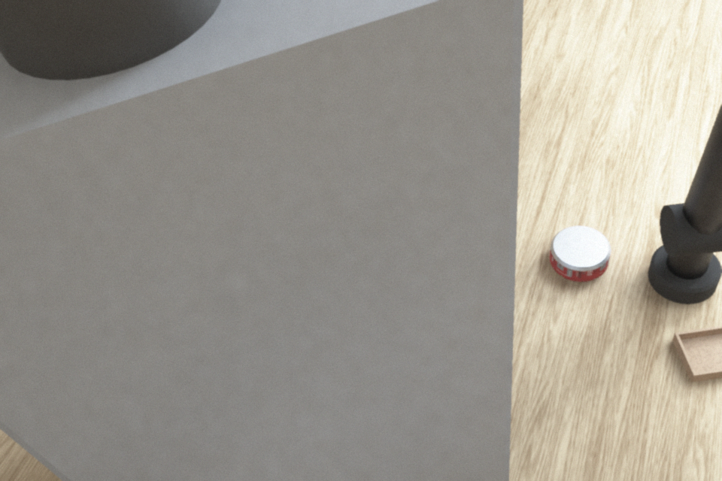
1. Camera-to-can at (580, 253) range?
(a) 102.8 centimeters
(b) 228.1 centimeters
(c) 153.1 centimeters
(a)
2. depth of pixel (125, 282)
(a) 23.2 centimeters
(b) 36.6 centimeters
(b)
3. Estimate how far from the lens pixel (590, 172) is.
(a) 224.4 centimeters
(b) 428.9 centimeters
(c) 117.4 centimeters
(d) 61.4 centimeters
(c)
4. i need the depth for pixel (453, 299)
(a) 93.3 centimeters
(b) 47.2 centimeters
(b)
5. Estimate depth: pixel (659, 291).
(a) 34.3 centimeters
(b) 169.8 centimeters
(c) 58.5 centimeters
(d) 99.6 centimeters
(d)
